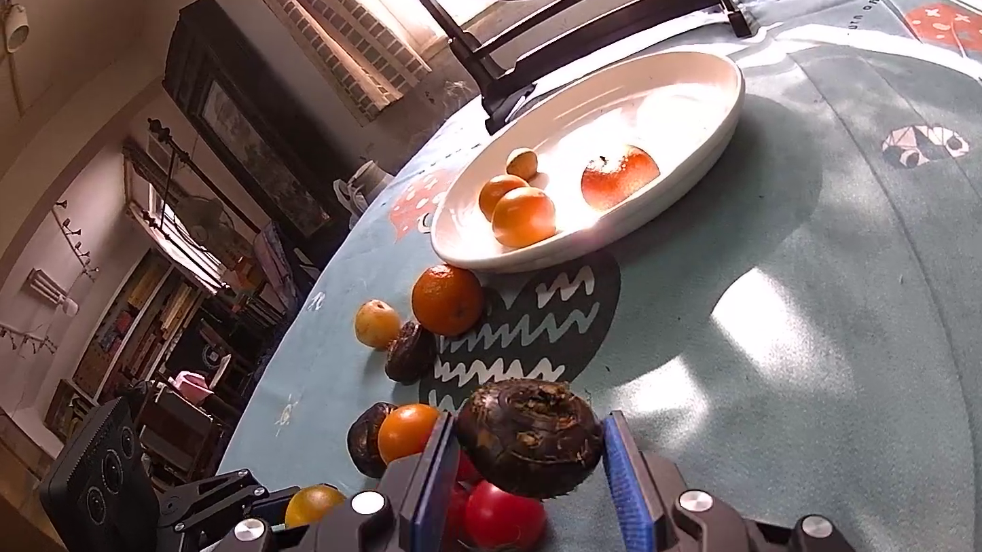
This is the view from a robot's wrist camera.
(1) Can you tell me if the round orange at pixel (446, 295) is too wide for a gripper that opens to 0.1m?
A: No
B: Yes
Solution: A
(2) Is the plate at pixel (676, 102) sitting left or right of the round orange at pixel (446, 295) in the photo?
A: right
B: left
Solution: A
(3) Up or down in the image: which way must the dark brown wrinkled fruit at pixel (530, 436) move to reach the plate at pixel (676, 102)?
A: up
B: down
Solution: A
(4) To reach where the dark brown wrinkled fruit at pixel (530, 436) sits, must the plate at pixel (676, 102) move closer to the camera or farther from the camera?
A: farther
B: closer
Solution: B
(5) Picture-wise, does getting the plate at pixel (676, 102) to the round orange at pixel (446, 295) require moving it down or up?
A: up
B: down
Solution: B
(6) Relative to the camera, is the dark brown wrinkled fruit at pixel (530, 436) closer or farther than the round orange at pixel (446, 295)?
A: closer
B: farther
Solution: A
